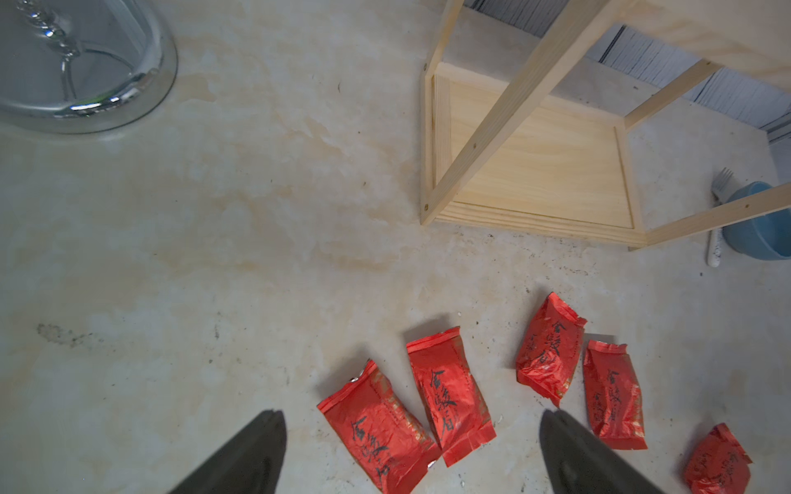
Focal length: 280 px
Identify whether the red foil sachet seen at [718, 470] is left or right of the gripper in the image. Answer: Hmm, right.
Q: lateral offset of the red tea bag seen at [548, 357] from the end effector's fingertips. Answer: Something like 5.4 inches to the right.
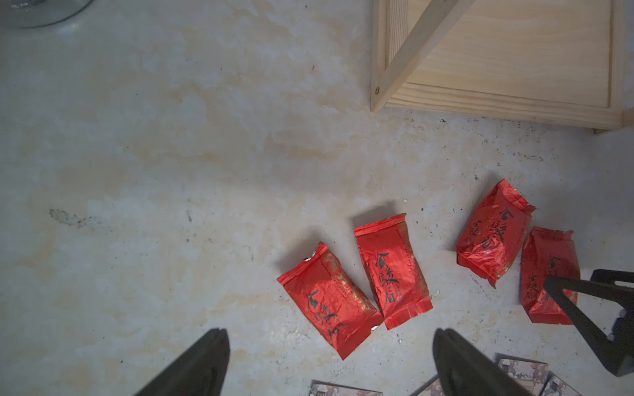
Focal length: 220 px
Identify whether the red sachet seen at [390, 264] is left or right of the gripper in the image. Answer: Hmm, right.
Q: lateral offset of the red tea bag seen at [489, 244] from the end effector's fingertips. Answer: Something like 6.5 inches to the right.
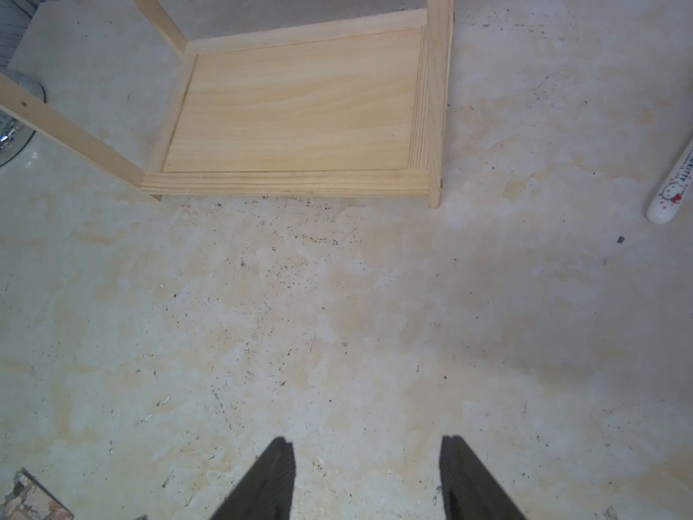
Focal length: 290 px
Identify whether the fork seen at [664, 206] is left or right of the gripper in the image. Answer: Hmm, right.
